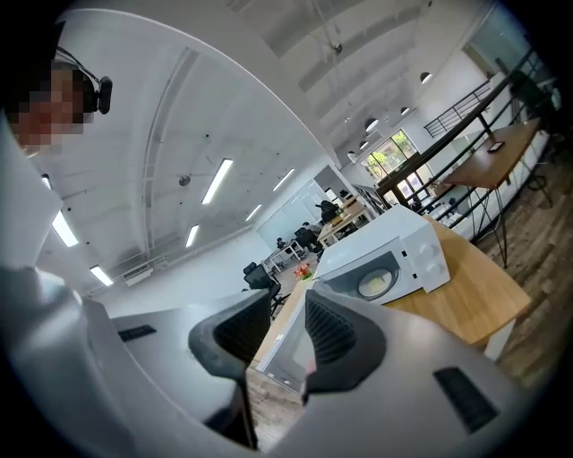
How far off is the point at [196, 126] from whoever took this picture?
Answer: 1.83 meters.
Which of the two, the point at [217, 144] or the point at [175, 274], is further from the camera?
Answer: The point at [175, 274].
Please compute the straight-line distance between the point at [251, 124] and the point at [174, 256].
Answer: 4.88 meters.
Give the depth of the point at [387, 275] relative to the camera.
Answer: 0.47 meters.
What's the depth to the point at [217, 156]?
Answer: 2.87 meters.
